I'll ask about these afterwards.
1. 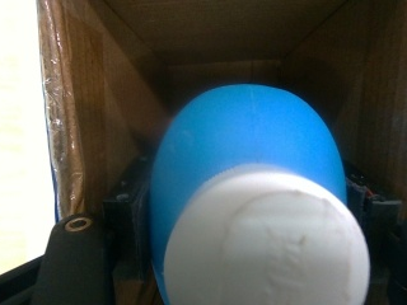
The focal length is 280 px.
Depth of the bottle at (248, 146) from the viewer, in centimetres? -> 6.9 centimeters
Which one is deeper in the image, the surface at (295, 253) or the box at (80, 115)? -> The box at (80, 115)
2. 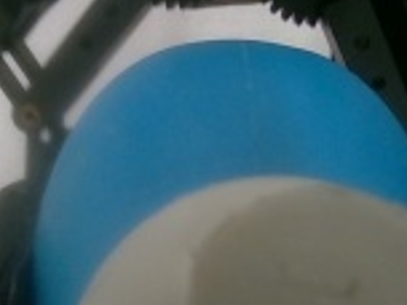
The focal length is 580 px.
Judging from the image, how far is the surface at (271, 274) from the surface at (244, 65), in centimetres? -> 3.1 centimeters
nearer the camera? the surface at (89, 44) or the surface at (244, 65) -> The surface at (244, 65)
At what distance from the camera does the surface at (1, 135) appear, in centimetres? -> 38.0 centimeters
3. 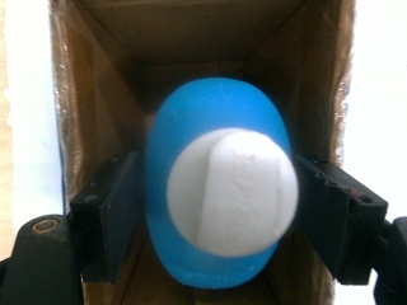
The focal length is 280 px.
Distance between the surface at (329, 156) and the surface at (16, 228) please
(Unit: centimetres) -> 29.8 centimeters
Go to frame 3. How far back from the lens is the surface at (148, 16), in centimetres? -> 11.6 centimeters
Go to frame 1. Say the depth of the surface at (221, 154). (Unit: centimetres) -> 6.9 centimeters
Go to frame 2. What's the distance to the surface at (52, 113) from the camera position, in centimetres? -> 15.3 centimeters
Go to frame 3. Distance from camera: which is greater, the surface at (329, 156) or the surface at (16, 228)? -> The surface at (16, 228)
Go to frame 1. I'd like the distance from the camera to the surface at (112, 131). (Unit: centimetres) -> 8.5 centimeters
